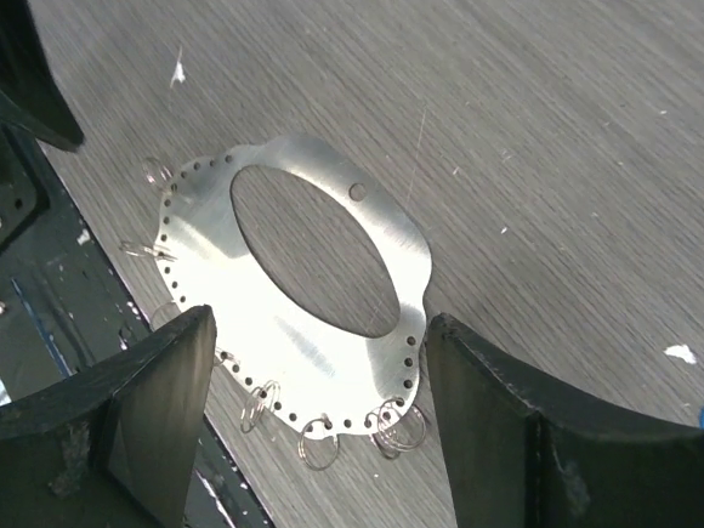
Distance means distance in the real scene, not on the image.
d(point 210,228, point 117,188) - 6.9 centimeters
lens-to-point 210,228 distance - 27.6 centimeters
nearer of point 647,215 and point 319,398 - point 647,215
depth of point 117,188 - 29.7 centimeters
camera-to-point 382,296 distance - 24.7 centimeters
distance from camera to point 355,460 - 24.4 centimeters
sensor-to-point 476,13 distance - 24.5 centimeters
